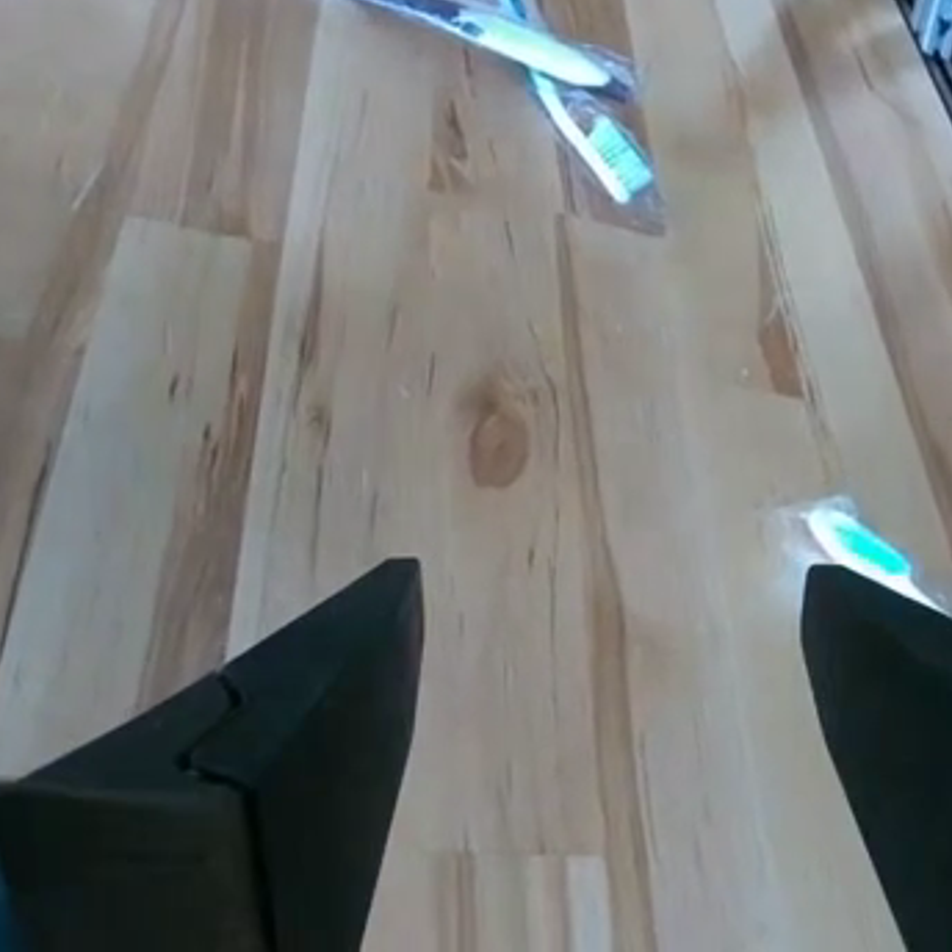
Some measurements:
[request] Is the toothbrush @ (480, 26) over to the right of my hand?
(A) No (B) Yes
[reply] (A) No
[request] Would the fingertips move past the toothbrush @ (480, 26) with the gripper advancing 19 cm?
(A) Yes (B) No
[reply] (B) No
